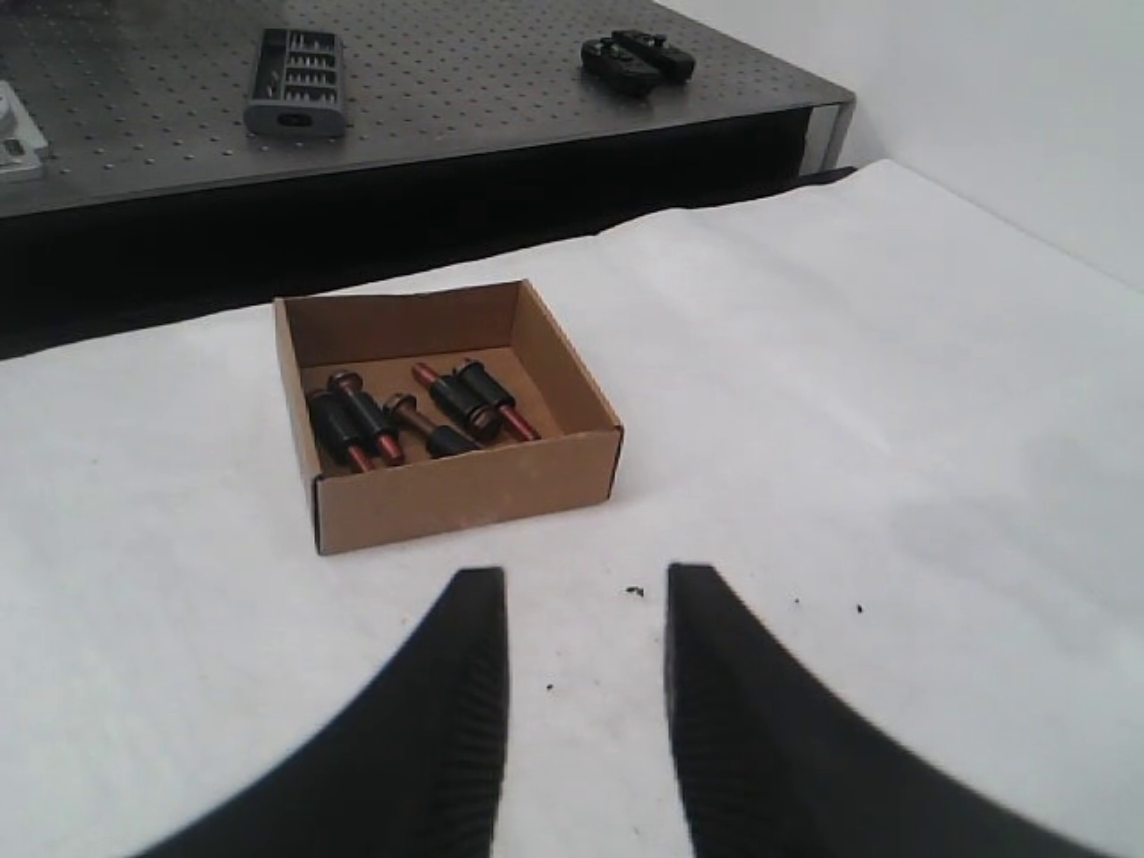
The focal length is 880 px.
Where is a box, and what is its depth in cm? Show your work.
Pixel: (467, 488)
Endpoints: (293, 429), (588, 373)
Apparent span = √((588 - 293)² + (429 - 373)²) = 300 px
Real span ≈ 15.1 cm
Distance = focal length · real span / apparent span = 880 · 15.1 / 300 = 44.3 cm
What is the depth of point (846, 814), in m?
0.06
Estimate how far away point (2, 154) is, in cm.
53.5
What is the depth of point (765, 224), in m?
0.76
